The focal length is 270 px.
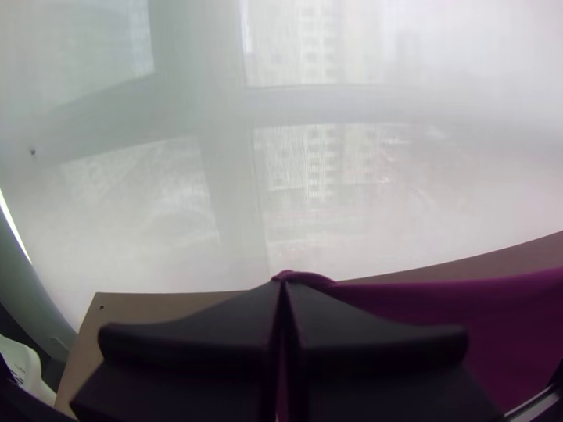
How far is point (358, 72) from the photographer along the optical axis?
0.348 m

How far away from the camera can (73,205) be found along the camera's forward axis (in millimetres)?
411

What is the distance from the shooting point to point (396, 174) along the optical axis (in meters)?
0.435

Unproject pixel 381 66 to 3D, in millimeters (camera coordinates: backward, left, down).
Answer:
(-344, -149, -217)

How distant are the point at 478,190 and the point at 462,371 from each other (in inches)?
22.40

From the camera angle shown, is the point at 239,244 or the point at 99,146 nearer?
the point at 99,146

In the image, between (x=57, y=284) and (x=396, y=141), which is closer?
(x=396, y=141)

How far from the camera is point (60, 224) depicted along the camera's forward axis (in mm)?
426

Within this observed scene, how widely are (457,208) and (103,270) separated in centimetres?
75.9

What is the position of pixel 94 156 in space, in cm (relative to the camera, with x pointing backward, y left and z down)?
(-37.5, 32.0, -9.5)

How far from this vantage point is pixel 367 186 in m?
0.443

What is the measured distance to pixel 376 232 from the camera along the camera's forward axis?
48.9 centimetres

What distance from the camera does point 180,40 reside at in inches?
12.15

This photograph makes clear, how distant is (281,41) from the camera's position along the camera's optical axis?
0.324 meters

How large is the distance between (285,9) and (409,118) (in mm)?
254

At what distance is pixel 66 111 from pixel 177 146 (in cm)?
22.6

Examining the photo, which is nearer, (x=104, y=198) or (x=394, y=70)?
(x=394, y=70)

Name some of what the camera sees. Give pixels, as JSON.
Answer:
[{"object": "shirt", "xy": [550, 312]}]
